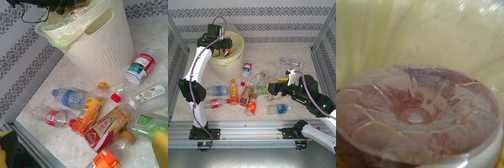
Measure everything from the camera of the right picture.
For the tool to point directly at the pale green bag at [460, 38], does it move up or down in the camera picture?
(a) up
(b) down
a
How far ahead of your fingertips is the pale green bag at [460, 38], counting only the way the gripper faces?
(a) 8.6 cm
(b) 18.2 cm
a
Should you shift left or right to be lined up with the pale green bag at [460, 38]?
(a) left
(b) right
b
